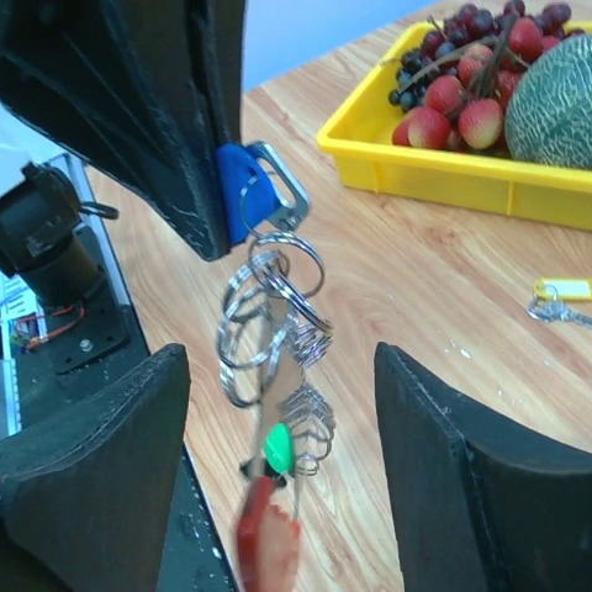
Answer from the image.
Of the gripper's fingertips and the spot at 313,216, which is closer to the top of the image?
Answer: The spot at 313,216.
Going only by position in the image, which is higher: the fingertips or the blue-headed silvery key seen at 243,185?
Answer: The blue-headed silvery key seen at 243,185.
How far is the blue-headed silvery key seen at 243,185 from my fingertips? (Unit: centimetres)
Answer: Around 4.8 centimetres.
